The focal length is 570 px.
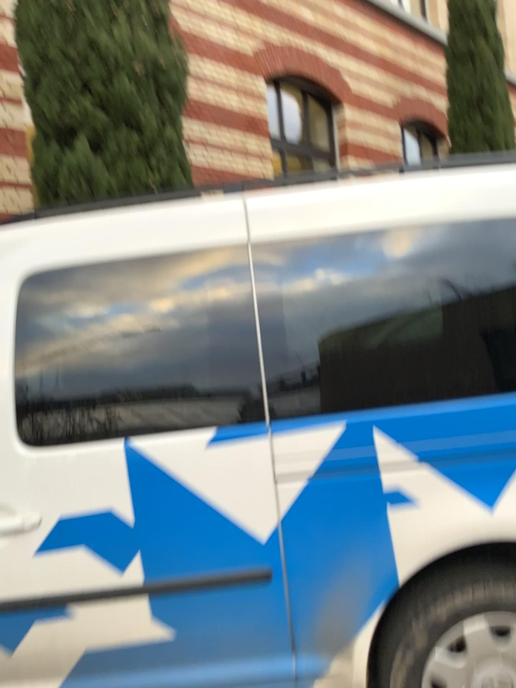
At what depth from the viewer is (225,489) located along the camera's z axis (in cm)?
156

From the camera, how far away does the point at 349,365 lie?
1579 mm

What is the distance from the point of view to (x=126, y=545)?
156 cm

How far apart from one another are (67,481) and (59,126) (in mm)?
3088

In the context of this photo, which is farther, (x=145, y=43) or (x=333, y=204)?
(x=145, y=43)

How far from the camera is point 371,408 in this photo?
62.5 inches

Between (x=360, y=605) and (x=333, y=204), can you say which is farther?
(x=333, y=204)

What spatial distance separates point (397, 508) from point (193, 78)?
3.79 metres

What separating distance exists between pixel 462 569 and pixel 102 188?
3.22 metres

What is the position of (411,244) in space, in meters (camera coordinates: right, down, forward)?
(0.46, -0.28, 1.69)

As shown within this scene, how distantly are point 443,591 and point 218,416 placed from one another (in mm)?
837

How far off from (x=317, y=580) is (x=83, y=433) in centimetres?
77

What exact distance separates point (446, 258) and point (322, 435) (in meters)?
0.65

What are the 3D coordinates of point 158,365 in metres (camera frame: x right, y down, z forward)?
(-0.28, 0.08, 1.62)

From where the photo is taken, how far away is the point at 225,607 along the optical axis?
156cm

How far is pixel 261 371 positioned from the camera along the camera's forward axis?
5.29 ft

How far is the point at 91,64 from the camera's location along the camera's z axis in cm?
389

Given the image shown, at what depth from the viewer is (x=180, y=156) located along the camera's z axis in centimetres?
413

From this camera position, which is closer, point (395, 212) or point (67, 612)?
point (67, 612)

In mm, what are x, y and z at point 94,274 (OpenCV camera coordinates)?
(-497, -190, 1725)

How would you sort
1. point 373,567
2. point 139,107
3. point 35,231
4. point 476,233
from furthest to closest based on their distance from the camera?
point 139,107, point 35,231, point 476,233, point 373,567

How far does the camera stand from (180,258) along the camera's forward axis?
173 centimetres

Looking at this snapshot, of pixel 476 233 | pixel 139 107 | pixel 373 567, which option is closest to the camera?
pixel 373 567
